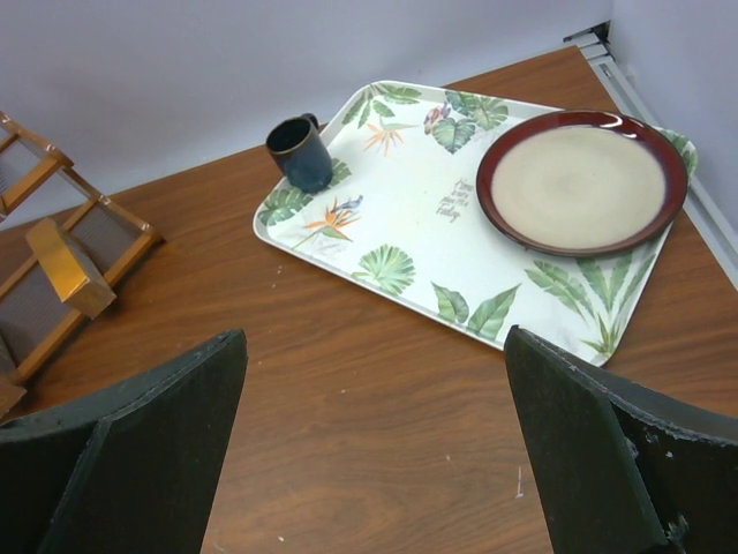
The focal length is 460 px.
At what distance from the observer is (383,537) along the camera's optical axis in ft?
1.234

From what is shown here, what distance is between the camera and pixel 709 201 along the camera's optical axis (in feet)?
1.522

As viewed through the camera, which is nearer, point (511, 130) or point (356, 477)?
point (356, 477)

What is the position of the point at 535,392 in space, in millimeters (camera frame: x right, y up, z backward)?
(43, -30, -123)

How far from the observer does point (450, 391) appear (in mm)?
422

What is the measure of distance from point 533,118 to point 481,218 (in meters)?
0.142

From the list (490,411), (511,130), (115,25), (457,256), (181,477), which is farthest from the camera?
(115,25)

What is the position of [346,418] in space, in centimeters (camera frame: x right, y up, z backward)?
(-3.0, -12.9, -43.7)

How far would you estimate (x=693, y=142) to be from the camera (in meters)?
0.505

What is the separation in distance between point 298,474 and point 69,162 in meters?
0.457

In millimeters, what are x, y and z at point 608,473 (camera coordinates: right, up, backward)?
(43, -35, -83)

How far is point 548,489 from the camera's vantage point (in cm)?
11.4

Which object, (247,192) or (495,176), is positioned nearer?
(495,176)

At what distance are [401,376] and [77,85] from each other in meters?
0.603

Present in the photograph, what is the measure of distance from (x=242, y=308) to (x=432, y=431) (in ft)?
0.887

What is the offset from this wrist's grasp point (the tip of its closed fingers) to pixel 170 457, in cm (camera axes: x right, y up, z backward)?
(-4.3, -1.9, 5.3)

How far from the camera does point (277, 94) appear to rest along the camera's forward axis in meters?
0.670

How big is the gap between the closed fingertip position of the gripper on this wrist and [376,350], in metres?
0.319

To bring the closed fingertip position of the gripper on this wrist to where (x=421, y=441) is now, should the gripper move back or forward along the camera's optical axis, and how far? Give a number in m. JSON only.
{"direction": "forward", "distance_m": 0.257}

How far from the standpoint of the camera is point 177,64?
617 mm

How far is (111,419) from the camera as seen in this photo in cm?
7.7

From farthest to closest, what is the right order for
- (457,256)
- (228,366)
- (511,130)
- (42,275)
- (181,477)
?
(42,275), (511,130), (457,256), (228,366), (181,477)

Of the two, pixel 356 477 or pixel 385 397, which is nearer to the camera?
pixel 356 477

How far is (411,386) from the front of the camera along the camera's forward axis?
0.435 meters

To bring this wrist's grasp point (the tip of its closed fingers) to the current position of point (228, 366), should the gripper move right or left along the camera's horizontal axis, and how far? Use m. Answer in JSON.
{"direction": "left", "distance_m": 0.042}

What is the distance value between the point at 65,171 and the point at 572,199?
63.6cm

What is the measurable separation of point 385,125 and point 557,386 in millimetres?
578
